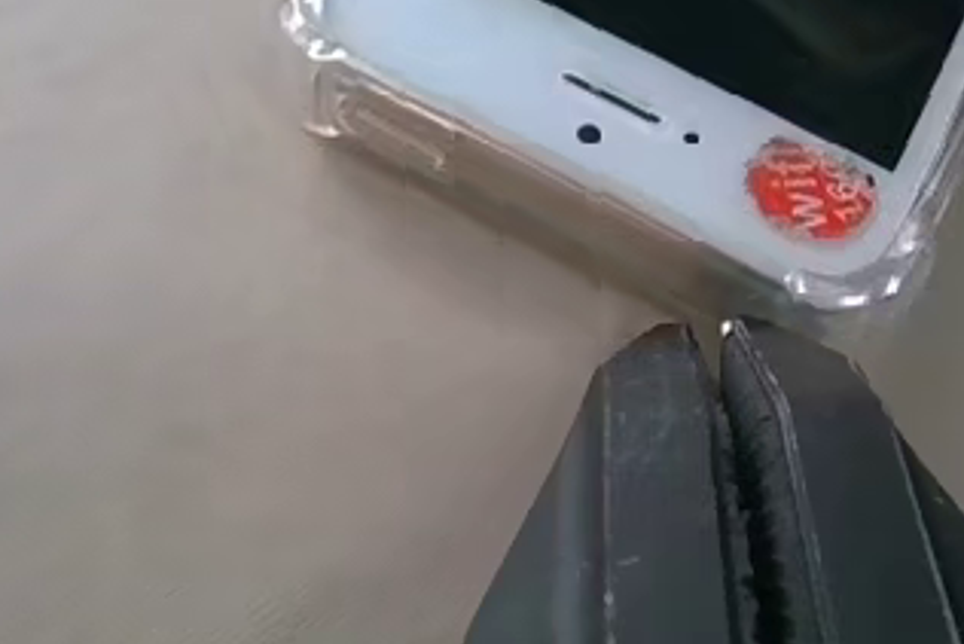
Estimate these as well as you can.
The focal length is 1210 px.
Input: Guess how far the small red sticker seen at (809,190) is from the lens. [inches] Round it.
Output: about 4 in
